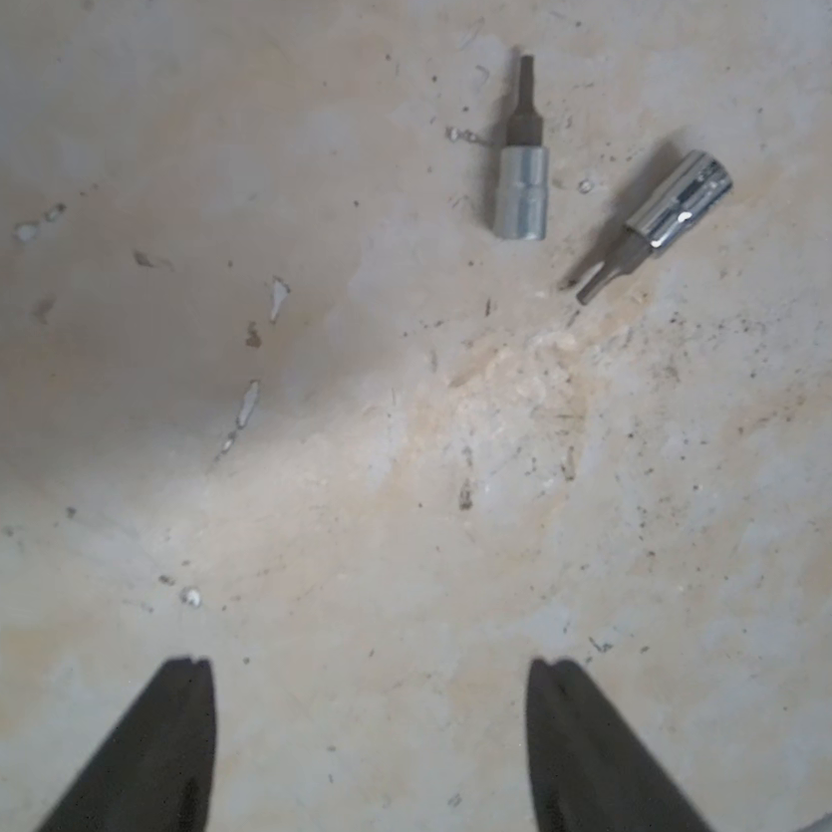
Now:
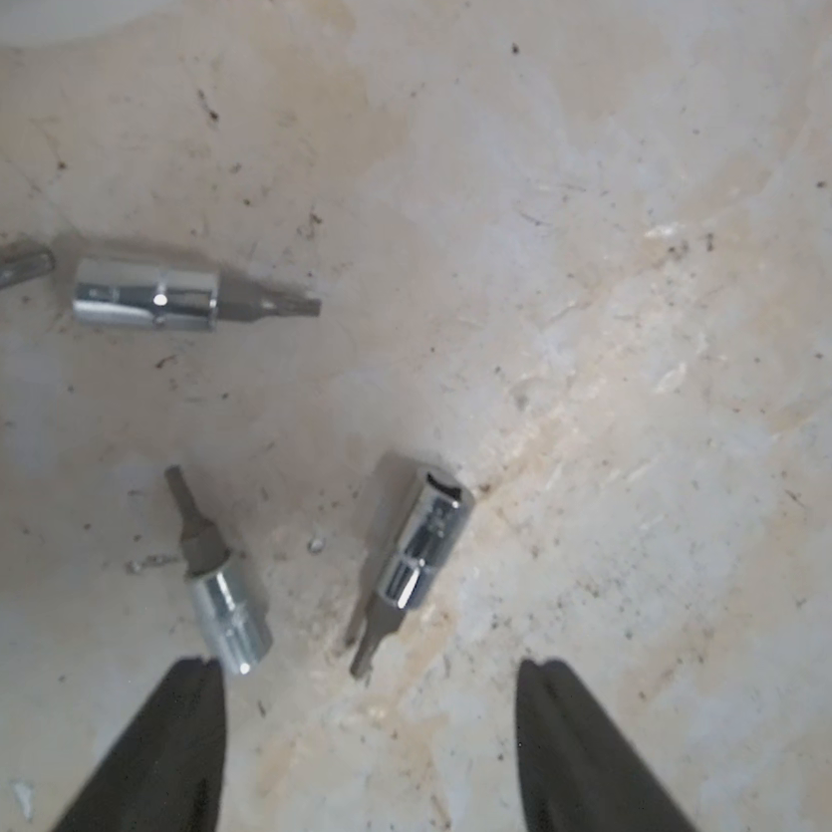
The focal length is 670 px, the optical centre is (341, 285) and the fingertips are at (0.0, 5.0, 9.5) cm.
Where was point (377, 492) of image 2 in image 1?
[642, 165]
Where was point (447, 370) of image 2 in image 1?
[729, 91]
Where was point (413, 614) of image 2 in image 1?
[635, 274]
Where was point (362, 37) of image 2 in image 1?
out of view
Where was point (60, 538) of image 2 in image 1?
[410, 77]
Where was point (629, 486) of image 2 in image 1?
[800, 252]
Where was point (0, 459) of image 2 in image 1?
out of view
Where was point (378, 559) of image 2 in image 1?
[627, 214]
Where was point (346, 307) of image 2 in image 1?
[687, 0]
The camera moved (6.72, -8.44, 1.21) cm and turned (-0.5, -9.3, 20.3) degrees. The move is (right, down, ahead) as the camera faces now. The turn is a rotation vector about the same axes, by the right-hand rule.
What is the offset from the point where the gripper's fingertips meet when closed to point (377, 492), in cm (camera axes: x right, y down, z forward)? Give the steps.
In image 1: (642, 165)
Lens distortion: small
With the camera's turn undone = (642, 165) rotated by (0.5, 9.3, -20.3) degrees = (713, 23)
Shift in y = 23 - 492 = -469 px
Pixels from centre = 23 - 285 = -262 px
Depth = (focal length * move down - pixels from centre * move ahead) / shift = (670 * (-8.44) - (-262) * 1.21) / (-469) = (-5654.8 - (-317.02)) / (-469) = -5337.78 / (-469) = 11.4 cm
Right of the camera: about 0.6 cm
Down from the camera: about 3.3 cm
From the fingertips = (right, down, depth) - fingertips = (0.6, 3.3, 11.4) - (0.0, 5.0, 9.5) = (0.6, -1.7, 1.9) cm
If I closed now, would that point be between the fingertips? no
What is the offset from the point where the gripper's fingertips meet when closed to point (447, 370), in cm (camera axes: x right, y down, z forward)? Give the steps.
In image 1: (729, 91)
Lens distortion: small
With the camera's turn undone = (729, 91) rotated by (0.5, 9.3, -20.3) degrees = (782, -93)
Shift in y = -93 - 370 = -463 px
Pixels from centre = -93 - 285 = -378 px
Depth = (focal length * move down - pixels from centre * move ahead) / shift = (670 * (-8.44) - (-378) * 1.21) / (-463) = (-5654.8 - (-457.38)) / (-463) = -5197.42 / (-463) = 11.2 cm
Right of the camera = (x - centre x) * depth / focal length = (447 - 341) * 11.2 / 670 = 1.8 cm
Down from the camera = (y - centre y) * depth / focal length = (370 - 285) * 11.2 / 670 = 1.4 cm
From the fingertips = (right, down, depth) - fingertips = (1.8, 1.4, 11.2) - (0.0, 5.0, 9.5) = (1.8, -3.6, 1.7) cm
If I closed now, would that point be between the fingertips? no
